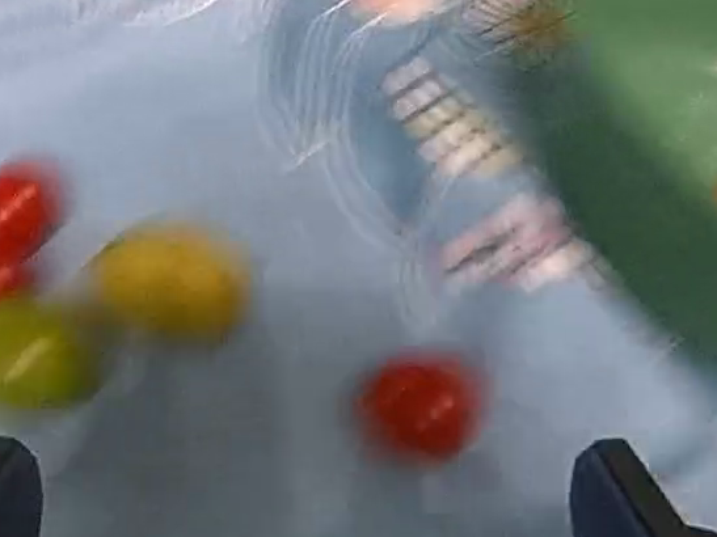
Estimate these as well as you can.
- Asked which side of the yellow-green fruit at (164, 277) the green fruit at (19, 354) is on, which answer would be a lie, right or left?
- right
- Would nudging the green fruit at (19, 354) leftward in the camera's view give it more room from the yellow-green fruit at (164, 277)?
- yes
